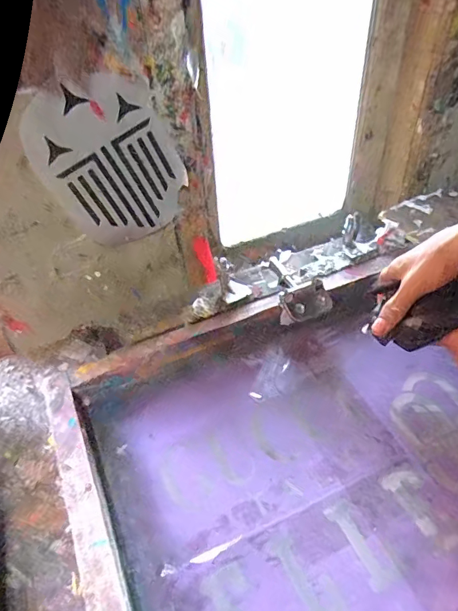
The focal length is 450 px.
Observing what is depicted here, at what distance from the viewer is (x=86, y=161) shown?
54.3 centimetres

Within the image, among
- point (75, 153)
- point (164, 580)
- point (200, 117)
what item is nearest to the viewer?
point (164, 580)

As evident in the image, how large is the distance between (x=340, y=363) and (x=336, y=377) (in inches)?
0.97

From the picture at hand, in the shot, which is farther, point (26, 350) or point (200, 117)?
point (26, 350)

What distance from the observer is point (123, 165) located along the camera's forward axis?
0.568 m

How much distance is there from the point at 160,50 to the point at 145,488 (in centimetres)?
48.2

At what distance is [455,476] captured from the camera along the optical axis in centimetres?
45.8

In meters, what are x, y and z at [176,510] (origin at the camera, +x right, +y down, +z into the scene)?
(-0.053, 0.206, 0.452)

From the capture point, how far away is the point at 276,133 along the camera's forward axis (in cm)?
97.4

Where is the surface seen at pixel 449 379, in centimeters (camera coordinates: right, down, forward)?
(26.5, 8.9, 53.9)

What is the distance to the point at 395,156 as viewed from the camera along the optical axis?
829 millimetres

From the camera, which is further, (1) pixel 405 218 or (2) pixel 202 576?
(1) pixel 405 218

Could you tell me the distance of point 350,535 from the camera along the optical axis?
1.401ft

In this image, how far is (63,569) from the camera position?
0.422 m

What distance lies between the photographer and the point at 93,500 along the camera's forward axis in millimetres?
424

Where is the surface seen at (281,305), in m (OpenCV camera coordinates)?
(0.069, 0.000, 0.580)

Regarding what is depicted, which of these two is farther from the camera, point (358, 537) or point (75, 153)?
point (75, 153)

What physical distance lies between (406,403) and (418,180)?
20.01 inches

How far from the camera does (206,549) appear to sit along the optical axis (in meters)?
0.422

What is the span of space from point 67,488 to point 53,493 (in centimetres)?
5.5

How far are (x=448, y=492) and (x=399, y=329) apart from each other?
168 millimetres

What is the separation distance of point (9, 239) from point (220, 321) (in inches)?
11.54

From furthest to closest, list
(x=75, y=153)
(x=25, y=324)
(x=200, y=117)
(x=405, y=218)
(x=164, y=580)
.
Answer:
(x=405, y=218)
(x=25, y=324)
(x=200, y=117)
(x=75, y=153)
(x=164, y=580)
